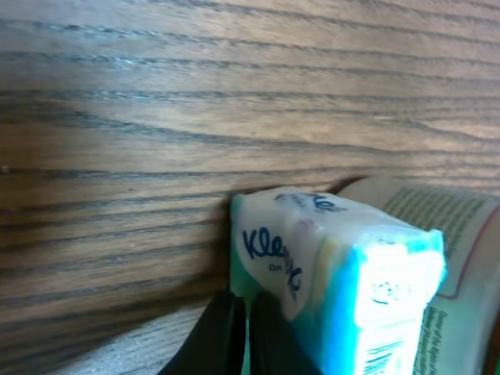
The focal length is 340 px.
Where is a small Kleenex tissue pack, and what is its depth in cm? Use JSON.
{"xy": [343, 260], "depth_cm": 6.7}
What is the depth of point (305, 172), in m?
0.116
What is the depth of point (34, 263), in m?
0.077
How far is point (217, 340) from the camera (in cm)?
6.5
